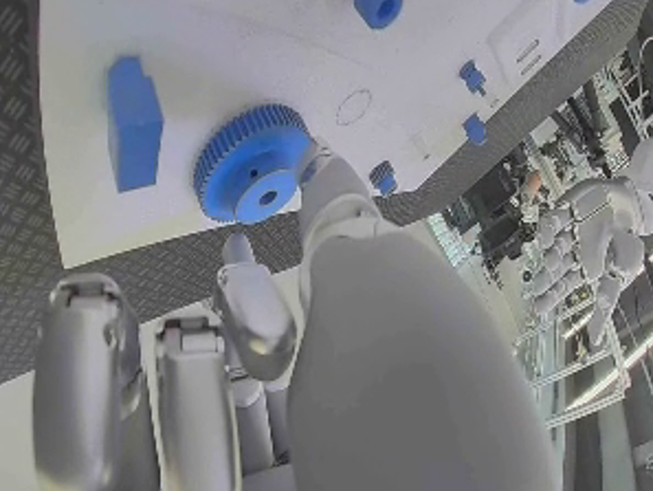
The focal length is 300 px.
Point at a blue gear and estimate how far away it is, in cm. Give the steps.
Location: (247, 170)
Edges: (206, 213), (300, 118)
Apparent size = sqrt((300 - 206)^2 + (213 - 118)^2) = 134 px
Real size ≈ 5.5 cm
Distance = focal length * real size / apparent size = 300 * 5.5 / 134 = 12.3 cm
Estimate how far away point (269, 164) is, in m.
0.124
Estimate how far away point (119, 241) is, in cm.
13.3
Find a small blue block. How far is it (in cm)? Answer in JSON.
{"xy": [135, 111], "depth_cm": 6.0}
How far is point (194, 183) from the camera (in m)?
0.130
